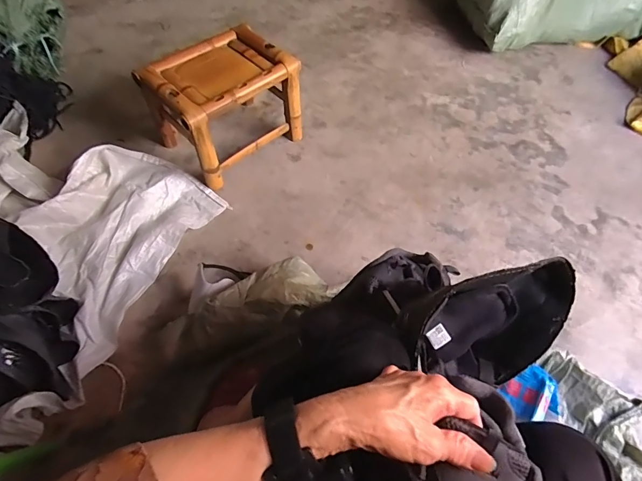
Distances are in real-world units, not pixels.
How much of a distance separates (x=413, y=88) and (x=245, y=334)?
3.598 ft

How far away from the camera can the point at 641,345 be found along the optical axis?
859 mm

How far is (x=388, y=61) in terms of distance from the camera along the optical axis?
1.513m

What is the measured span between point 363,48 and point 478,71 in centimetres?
46.8

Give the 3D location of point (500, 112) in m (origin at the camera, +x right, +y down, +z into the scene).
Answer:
(0.636, -0.455, 1.344)

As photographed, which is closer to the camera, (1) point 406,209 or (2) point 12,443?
(2) point 12,443

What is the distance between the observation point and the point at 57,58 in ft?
4.897

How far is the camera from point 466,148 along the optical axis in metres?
1.246

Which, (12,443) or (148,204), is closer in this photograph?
(12,443)

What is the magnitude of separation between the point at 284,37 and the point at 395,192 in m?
0.954

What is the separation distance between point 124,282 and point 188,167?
428 millimetres

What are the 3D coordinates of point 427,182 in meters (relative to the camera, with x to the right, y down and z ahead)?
(0.326, -0.179, 1.164)

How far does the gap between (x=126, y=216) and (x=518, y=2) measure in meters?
1.518

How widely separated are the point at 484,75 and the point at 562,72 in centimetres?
32.6

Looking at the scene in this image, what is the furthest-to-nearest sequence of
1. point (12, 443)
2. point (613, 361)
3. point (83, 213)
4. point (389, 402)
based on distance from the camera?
point (83, 213), point (613, 361), point (12, 443), point (389, 402)

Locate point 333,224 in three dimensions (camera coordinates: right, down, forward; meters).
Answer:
(0.035, -0.044, 1.043)

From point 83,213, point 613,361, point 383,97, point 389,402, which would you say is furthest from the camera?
point 383,97

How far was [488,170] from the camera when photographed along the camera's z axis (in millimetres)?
1190

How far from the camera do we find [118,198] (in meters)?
1.030

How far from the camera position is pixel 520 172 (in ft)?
3.910

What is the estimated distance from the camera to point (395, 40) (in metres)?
1.616

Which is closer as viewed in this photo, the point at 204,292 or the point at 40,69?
the point at 204,292

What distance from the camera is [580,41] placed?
1.579 m
